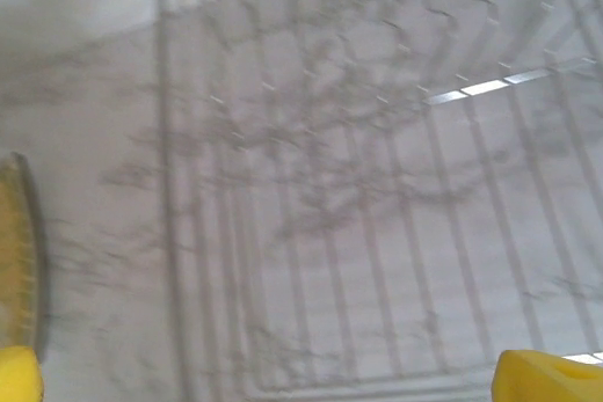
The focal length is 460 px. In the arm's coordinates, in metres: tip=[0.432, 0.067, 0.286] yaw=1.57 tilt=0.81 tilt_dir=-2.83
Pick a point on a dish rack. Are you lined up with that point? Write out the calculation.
Dish rack: at (397, 108)
Where the gripper would land, going straight down: (381, 357)
Offset right in the picture ≈ 0.029 m
Offset up in the picture ≈ 0.197 m
Picture right, in the arm's axes = (cos(yaw), sin(yaw)) = (cos(1.57), sin(1.57)) = (0.001, 1.000)
Picture up, in the arm's axes = (-sin(yaw), cos(yaw)) = (-1.000, 0.001)
Move = offset right × picture right + offset up × picture up = 0.029 × (0.001, 1.000) + 0.197 × (-1.000, 0.001) = (-0.197, 0.029) m
Goal = tip + move = (0.432, 0.067) + (-0.197, 0.029) = (0.235, 0.096) m
Length of the move = √((-0.197)² + 0.029²) = 0.199 m
Lined up (within 0.02 m)? 0.199 ≥ 0.02, so no
